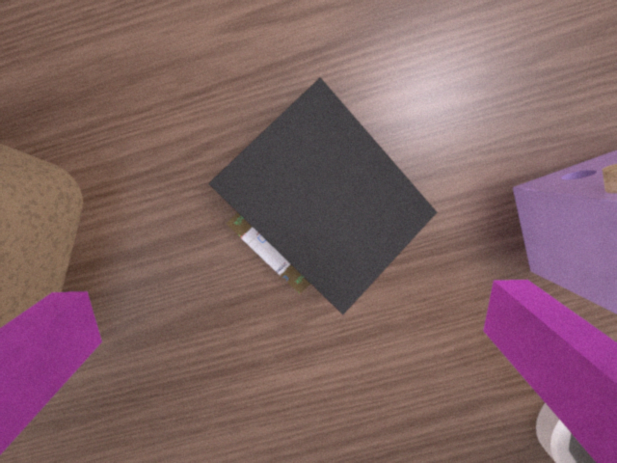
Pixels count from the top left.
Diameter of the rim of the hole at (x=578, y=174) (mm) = 18
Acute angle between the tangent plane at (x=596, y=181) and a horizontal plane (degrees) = 90
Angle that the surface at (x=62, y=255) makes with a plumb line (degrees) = 0
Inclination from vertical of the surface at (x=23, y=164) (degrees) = 0
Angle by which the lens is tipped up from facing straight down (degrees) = 13
